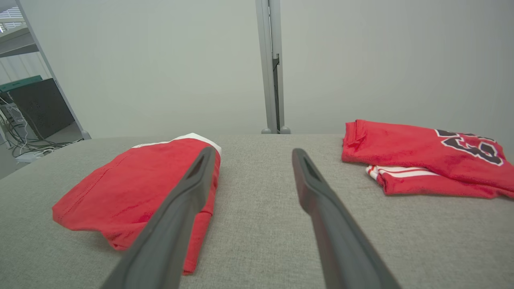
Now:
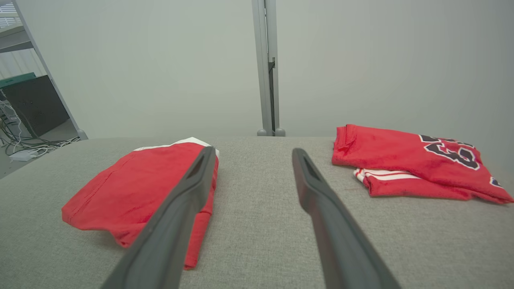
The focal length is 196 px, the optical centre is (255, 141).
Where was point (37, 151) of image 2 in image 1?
[42, 152]
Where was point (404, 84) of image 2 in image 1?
[415, 80]
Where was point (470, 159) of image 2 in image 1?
[492, 155]
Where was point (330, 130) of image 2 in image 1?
[338, 127]
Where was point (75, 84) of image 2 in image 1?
[78, 85]
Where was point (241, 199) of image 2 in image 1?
[245, 198]
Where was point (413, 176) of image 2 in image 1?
[431, 173]
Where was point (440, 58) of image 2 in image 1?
[452, 51]
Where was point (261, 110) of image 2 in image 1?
[265, 108]
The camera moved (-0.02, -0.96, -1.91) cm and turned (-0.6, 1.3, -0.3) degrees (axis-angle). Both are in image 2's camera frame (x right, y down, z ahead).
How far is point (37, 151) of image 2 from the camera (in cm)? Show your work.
Match in image 1: (42, 152)
Lens distortion: too large to triangulate
Estimated depth ≈ 137.1 cm
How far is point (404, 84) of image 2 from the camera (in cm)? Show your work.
Match in image 1: (415, 80)
Lens distortion: small
Corrected for the turn = (415, 80) rotated by (0.6, -1.3, 0.3) degrees = (409, 80)
Parallax in x = 409 − 404 = 5 px, too small to triangulate
Estimated depth ≈ 60.2 cm
